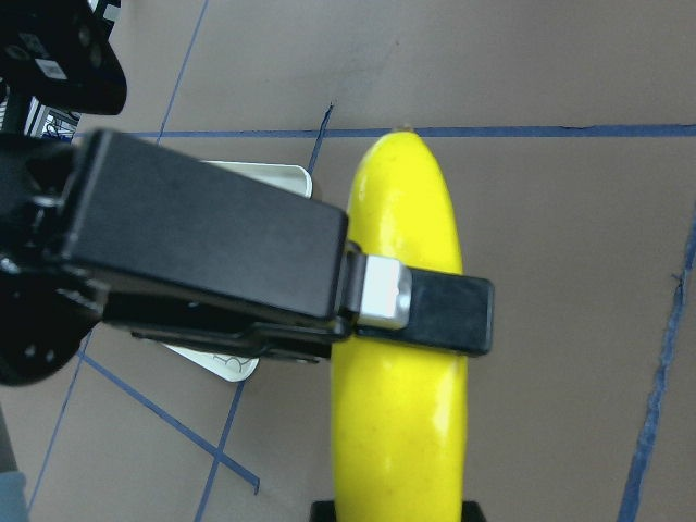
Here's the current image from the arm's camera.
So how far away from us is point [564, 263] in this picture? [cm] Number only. 39.3
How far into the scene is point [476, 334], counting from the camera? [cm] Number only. 13.4
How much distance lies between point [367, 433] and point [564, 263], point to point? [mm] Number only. 311
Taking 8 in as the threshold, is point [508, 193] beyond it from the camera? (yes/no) Yes.
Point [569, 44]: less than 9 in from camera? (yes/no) No.
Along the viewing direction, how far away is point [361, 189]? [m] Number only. 0.155
